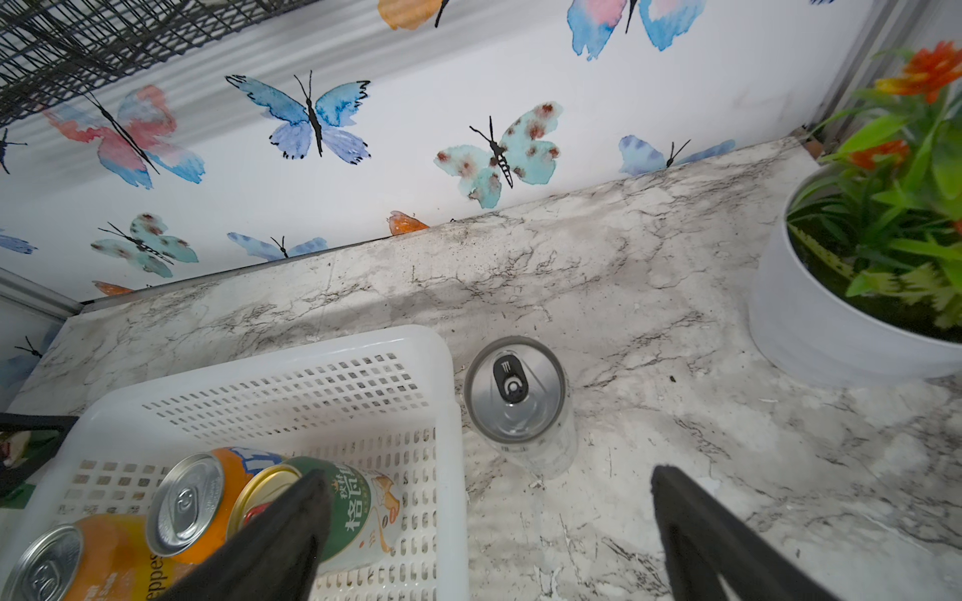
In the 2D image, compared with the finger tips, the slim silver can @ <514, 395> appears higher.
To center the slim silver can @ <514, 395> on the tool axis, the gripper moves 15 millimeters right and 30 millimeters down.
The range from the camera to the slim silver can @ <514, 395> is 171 millimeters.
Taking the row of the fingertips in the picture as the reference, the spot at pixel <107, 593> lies below it.
